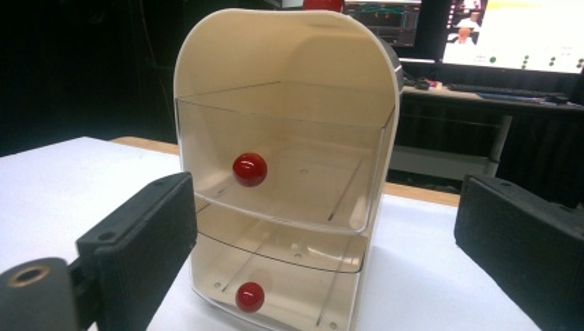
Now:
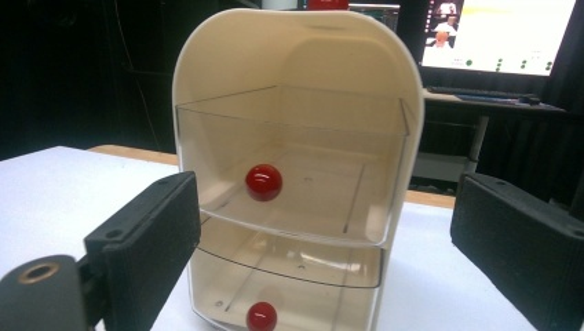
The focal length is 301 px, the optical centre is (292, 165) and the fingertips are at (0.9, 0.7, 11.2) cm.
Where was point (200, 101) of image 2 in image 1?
[200, 94]
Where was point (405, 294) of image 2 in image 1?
[400, 287]
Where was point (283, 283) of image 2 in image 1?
[279, 269]
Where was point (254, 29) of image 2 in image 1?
[252, 27]
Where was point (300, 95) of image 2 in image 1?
[303, 91]
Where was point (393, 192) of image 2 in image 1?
[371, 182]
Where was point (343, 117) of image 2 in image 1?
[343, 113]
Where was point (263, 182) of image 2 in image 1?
[248, 169]
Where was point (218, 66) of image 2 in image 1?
[219, 62]
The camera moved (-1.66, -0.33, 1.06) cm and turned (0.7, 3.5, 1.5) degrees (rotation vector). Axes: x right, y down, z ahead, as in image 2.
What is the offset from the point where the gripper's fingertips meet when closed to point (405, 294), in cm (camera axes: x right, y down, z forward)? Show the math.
Same point in image 1: (400, 287)
Lens distortion: small
Without the rotation = (400, 287) rotated by (-0.7, -3.5, -1.5) degrees = (383, 286)
Parallax in x = 383 - 405 = -22 px
Pixels from centre = 383 - 292 = 91 px
Depth = (focal length * move right - pixels from centre * move ahead) / parallax = (301 * (-1.66) - 91 * 1.06) / (-22) = (-499.66 - 96.46) / (-22) = -596.12 / (-22) = 27.1 cm
Right of the camera ~ 10.3 cm
Down from the camera ~ 11.7 cm
Offset = (right, down, depth) - fingertips = (10.3, 11.7, 27.1) - (0.9, 0.7, 11.2) = (9.4, 11.0, 15.9) cm
Between the fingers? no
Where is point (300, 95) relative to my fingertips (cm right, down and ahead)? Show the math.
Same point in image 1: (303, 91)
Lens distortion: small
Without the rotation = (303, 91) rotated by (-0.7, -3.5, -1.5) degrees = (283, 95)
Parallax in x = 283 - 300 = -17 px
Pixels from centre = 283 - 292 = -9 px
Depth = (focal length * move right - pixels from centre * move ahead) / parallax = (301 * (-1.66) - (-9) * 1.06) / (-17) = (-499.66 - (-9.54)) / (-17) = -490.12 / (-17) = 28.8 cm
Right of the camera = (x - centre x) * depth / focal length = (300 - 292) * 28.8 / 301 = 0.8 cm
Down from the camera = (y - centre y) * depth / focal length = (95 - 165) * 28.8 / 301 = -6.7 cm
Offset = (right, down, depth) - fingertips = (0.8, -6.7, 28.8) - (0.9, 0.7, 11.2) = (-0.1, -7.4, 17.6) cm
Between the fingers? no
